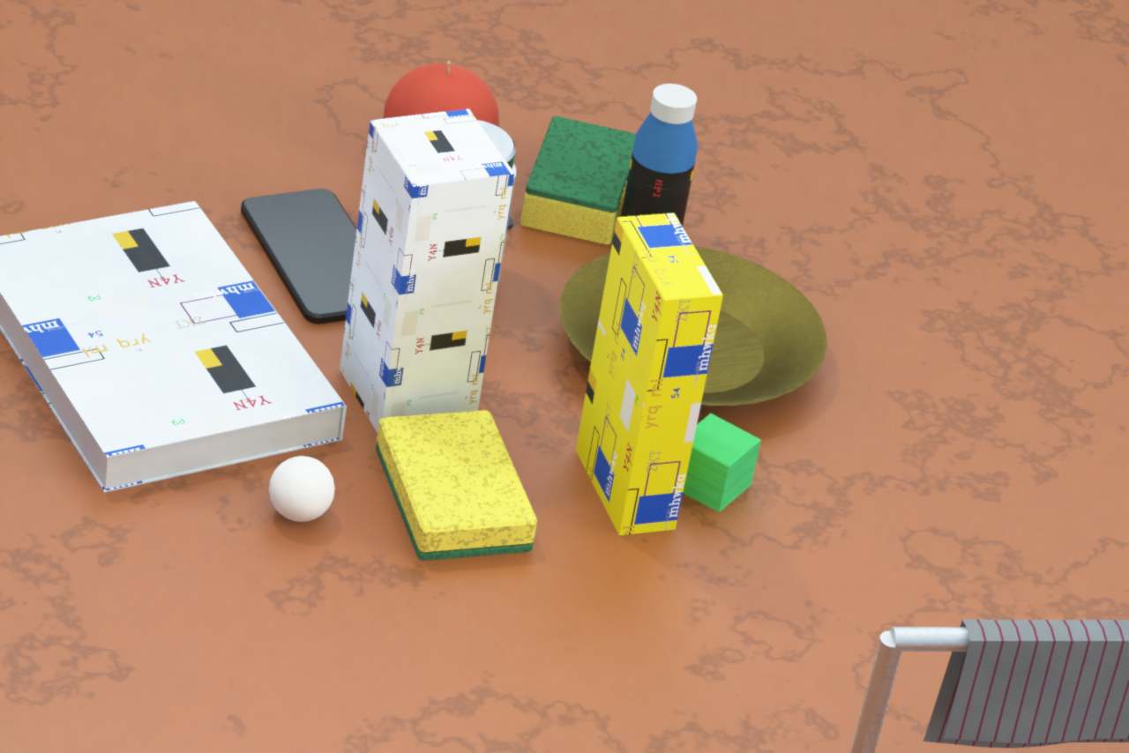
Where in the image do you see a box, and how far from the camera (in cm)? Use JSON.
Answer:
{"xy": [425, 265], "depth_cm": 205.8}

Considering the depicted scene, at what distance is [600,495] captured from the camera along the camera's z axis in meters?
2.111

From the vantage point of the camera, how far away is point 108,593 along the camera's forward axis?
6.484ft

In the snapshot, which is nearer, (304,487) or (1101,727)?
(1101,727)

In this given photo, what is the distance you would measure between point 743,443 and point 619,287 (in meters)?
0.142

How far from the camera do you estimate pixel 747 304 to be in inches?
90.13

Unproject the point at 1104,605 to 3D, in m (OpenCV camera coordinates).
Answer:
(0.338, 0.143, 2.097)

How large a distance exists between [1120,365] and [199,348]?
640 mm

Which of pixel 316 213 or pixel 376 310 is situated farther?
pixel 316 213

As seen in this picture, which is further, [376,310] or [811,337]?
[811,337]

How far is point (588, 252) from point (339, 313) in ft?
0.671

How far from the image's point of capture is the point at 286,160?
7.774 ft

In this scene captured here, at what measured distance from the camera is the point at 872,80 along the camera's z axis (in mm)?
2569

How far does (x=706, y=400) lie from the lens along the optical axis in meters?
2.180

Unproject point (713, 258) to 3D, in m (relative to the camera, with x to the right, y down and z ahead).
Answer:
(0.102, -0.081, 2.307)

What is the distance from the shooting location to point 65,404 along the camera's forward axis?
6.845ft

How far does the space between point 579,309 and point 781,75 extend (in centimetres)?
39.6

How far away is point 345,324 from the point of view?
7.084 ft
